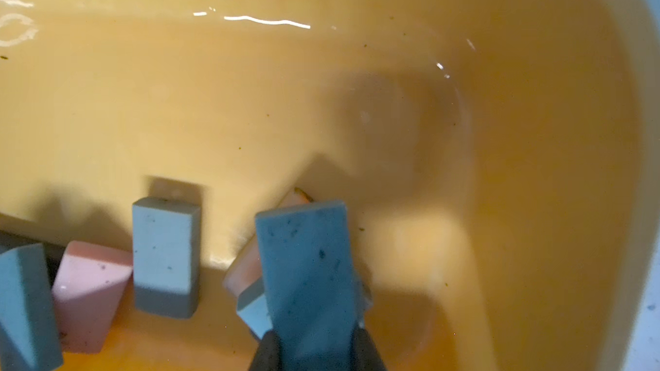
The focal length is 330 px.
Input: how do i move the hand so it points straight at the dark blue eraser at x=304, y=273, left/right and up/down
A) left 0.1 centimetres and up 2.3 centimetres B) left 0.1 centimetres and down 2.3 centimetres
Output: A) left 0.1 centimetres and up 2.3 centimetres
